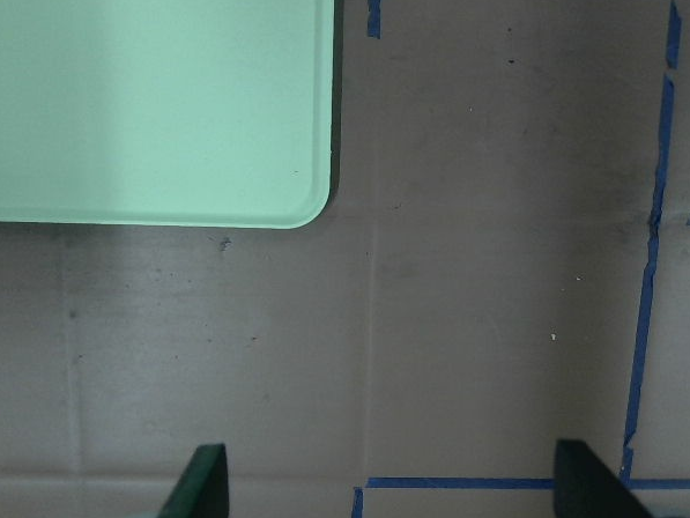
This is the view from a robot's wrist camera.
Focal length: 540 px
Q1. Estimate, in the real 3D scene, the distance from pixel (53, 423) to pixel (319, 435). Measure in centimeters. Roughly is fine.
A1. Roughly 23 cm

Q2. how far apart pixel (577, 36) and pixel (62, 308)
Measure in centimeters. Roughly is fine.
A2. Roughly 47 cm

Q3. From the viewpoint of this shot, is pixel (214, 408) under 70 cm away?
A3. Yep

Q4. What's the distance to pixel (266, 376) from the camera position, in centimeters? Roughly is fine.
A4. Roughly 45 cm

Q5. Could you estimate how far pixel (53, 423) is from the camera, in centimeters? Roughly is fine.
A5. Roughly 46 cm

